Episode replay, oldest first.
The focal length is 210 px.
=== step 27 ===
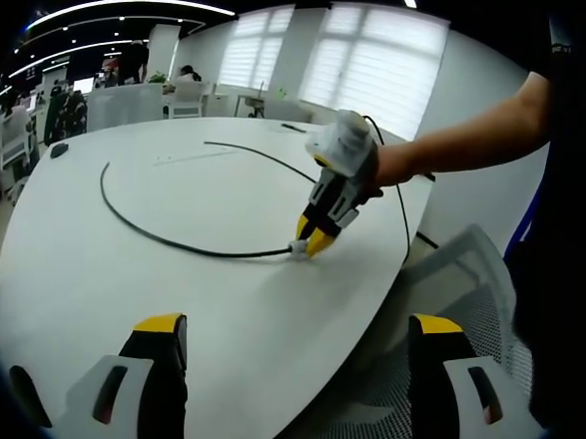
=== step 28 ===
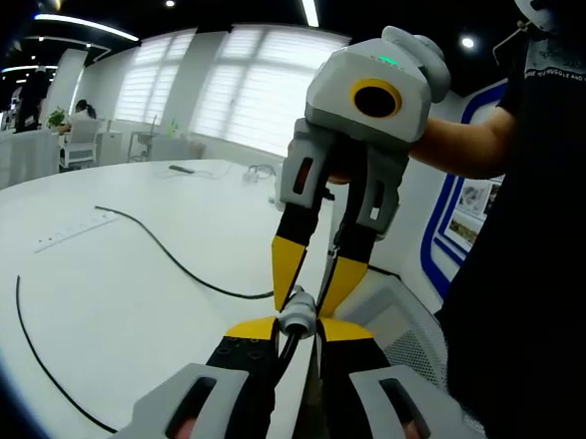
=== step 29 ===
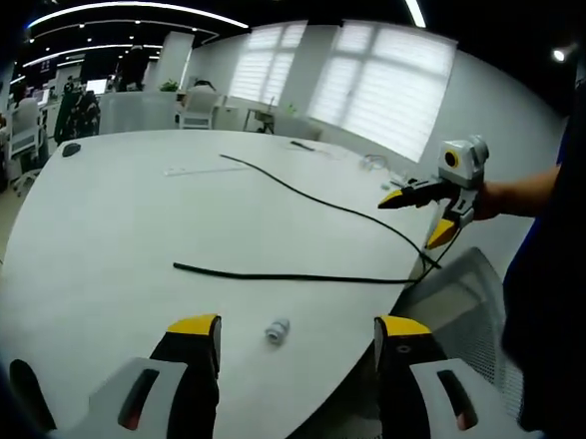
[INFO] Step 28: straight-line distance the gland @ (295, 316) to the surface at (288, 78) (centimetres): 274.6
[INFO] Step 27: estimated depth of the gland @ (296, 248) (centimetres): 31.3
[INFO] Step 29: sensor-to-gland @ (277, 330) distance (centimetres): 22.2
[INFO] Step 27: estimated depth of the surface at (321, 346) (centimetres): 20.9
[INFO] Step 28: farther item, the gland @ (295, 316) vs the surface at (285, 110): surface at (285, 110)
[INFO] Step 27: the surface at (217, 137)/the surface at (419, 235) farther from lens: surface at (419, 235)
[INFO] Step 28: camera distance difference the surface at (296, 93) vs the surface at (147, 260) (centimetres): 185.3
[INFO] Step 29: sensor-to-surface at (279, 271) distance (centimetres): 32.7
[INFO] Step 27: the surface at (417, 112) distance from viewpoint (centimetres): 186.2
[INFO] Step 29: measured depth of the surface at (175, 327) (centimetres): 8.2
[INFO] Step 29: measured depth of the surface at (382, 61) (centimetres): 199.6
